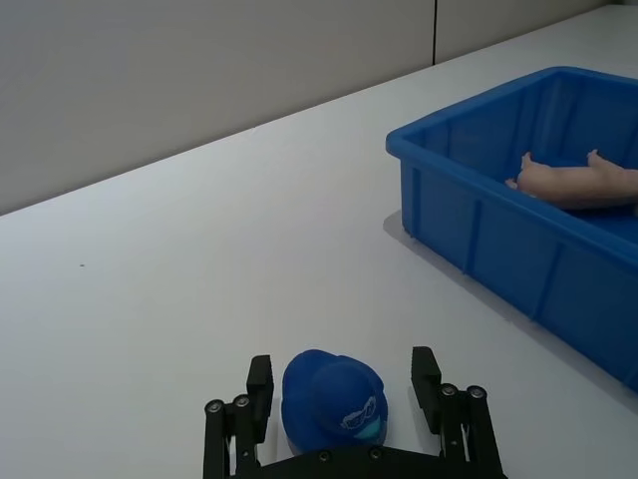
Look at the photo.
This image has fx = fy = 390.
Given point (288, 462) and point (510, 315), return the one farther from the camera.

point (510, 315)

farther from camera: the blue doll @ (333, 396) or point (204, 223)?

point (204, 223)

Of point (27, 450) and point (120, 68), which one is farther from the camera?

point (120, 68)

